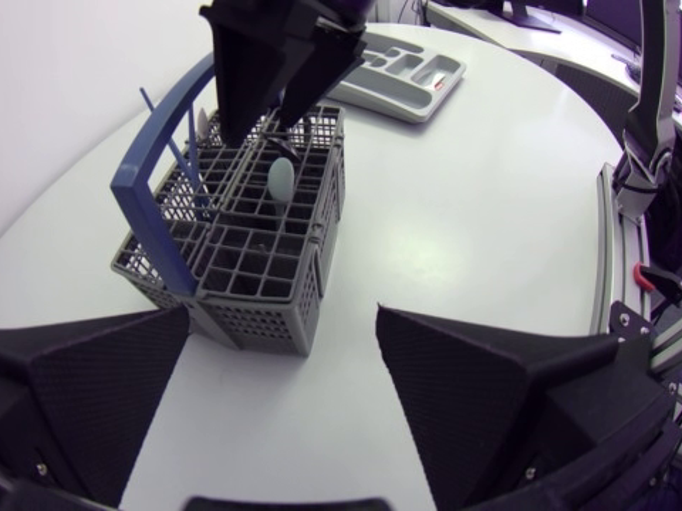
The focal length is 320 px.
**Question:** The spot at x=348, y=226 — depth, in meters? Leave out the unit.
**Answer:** 0.366

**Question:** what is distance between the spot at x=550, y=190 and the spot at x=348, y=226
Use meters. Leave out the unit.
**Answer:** 0.311

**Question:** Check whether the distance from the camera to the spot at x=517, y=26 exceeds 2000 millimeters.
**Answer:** no

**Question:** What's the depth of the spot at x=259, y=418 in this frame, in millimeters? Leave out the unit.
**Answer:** 251

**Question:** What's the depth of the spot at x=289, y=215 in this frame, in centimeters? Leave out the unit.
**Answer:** 22.3

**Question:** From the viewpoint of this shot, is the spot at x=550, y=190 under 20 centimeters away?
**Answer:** no

